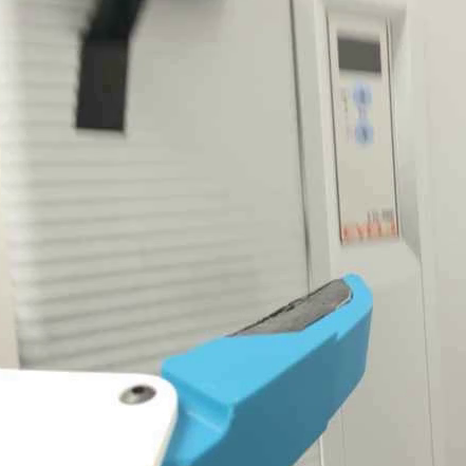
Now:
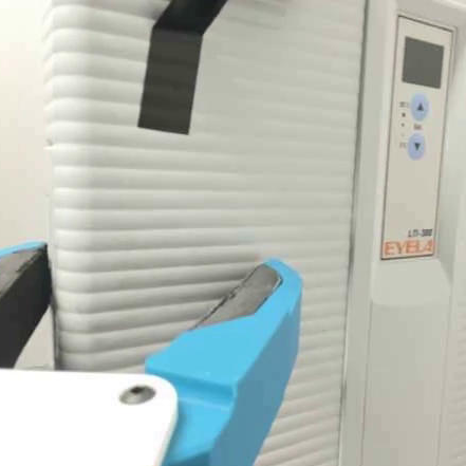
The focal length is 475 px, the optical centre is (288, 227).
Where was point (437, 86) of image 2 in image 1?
[378, 75]
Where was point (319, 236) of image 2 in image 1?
[267, 218]
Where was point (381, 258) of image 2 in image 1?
[341, 241]
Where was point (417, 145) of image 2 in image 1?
[365, 132]
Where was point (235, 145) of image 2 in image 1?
[169, 133]
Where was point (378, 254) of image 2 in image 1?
[337, 237]
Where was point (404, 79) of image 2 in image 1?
[341, 71]
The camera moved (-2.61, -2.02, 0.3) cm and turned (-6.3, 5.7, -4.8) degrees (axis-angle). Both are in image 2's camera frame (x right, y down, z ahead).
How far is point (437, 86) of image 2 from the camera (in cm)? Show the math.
Match in image 1: (378, 75)
Lens distortion: small
Without the rotation = (378, 75) rotated by (6.3, -5.7, 4.8) degrees = (347, 24)
Disparity in x = 347 − 437 = -90 px
Pixels from centre = 347 − 288 = 59 px
Depth = (focal length × move right − pixels from centre × move ahead) ÷ disparity = (475 × (-2.61) − 59 × 0.3) ÷ (-90) = (-1239.75 − 17.7) ÷ (-90) = -1257.45 ÷ (-90) = 14.0 cm
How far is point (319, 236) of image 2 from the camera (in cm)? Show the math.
Match in image 1: (267, 218)
Lens distortion: small
Without the rotation = (267, 218) rotated by (6.3, -5.7, 4.8) degrees = (222, 161)
Disparity in x = 222 − 319 = -97 px
Pixels from centre = 222 − 288 = -66 px
Depth = (focal length × move right − pixels from centre × move ahead) ÷ disparity = (475 × (-2.61) − (-66) × 0.3) ÷ (-97) = (-1239.75 − (-19.8)) ÷ (-97) = -1219.95 ÷ (-97) = 12.6 cm
